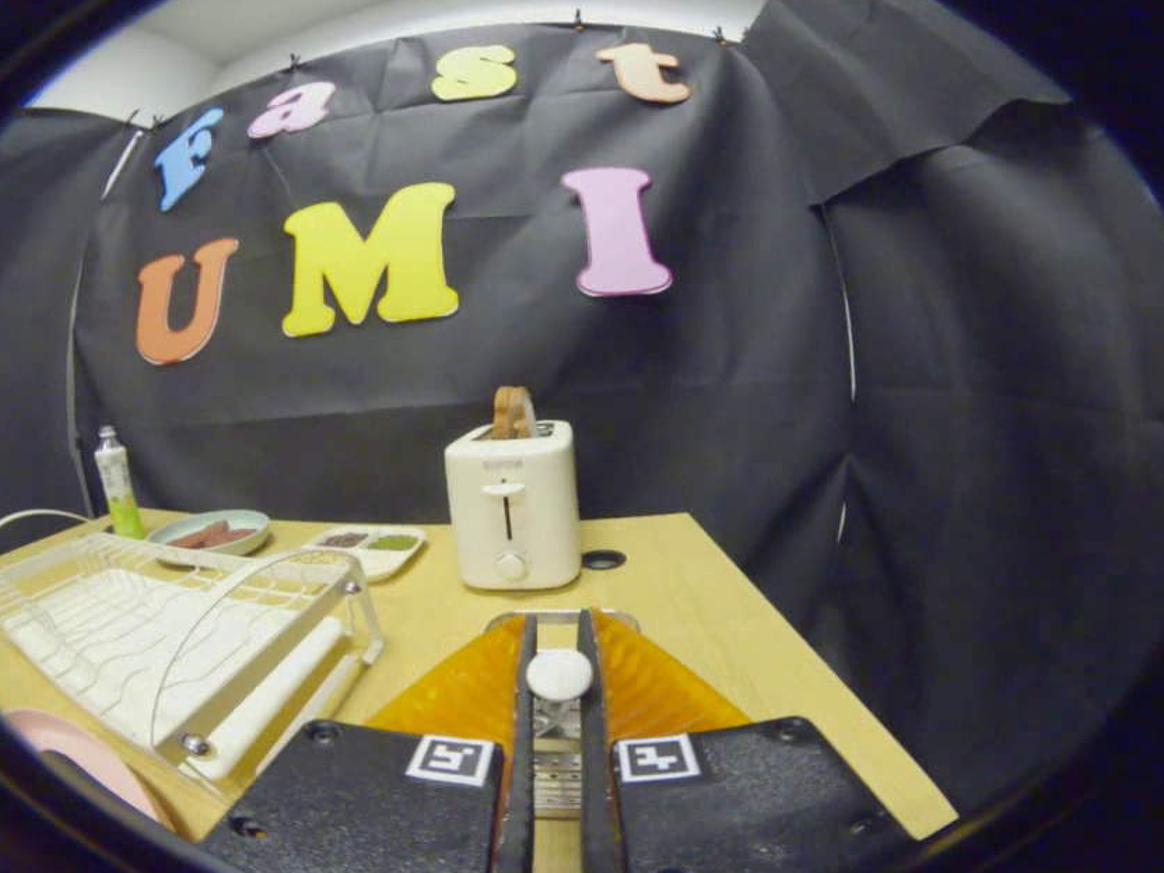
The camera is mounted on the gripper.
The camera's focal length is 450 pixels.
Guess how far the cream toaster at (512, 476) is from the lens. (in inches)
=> 16 inches.
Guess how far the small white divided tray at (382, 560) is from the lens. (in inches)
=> 19 inches.
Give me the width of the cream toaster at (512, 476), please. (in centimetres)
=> 12 centimetres.
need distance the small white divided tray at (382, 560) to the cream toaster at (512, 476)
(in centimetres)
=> 24 centimetres.
